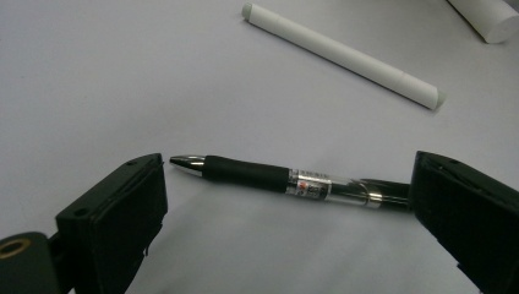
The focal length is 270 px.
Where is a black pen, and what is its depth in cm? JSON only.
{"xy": [373, 192], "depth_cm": 12.2}
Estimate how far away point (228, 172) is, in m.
0.119
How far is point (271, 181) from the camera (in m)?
0.119
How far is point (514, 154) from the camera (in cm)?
15.3
